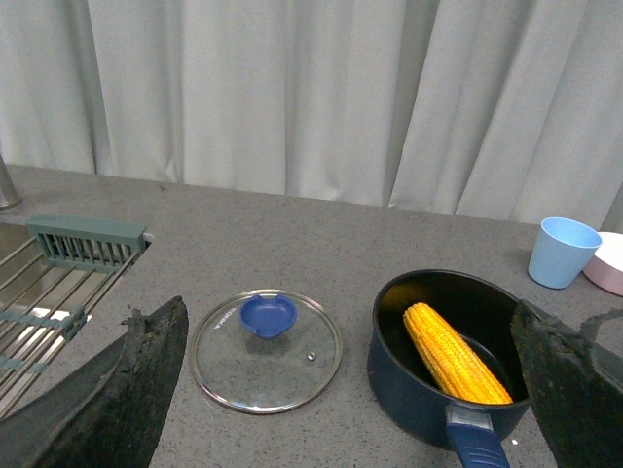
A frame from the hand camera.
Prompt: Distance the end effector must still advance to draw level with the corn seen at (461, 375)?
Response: 163 mm

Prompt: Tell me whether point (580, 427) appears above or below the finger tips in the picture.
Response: below

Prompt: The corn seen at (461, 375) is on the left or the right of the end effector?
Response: right

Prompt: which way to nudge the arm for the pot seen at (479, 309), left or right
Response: right

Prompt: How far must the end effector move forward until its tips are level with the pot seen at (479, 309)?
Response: 260 mm

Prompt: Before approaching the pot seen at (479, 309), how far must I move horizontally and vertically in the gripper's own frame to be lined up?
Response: right 180 mm, then down 219 mm

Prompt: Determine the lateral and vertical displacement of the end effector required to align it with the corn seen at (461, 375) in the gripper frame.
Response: right 127 mm, then down 215 mm

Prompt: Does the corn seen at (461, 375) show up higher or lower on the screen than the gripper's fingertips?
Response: lower

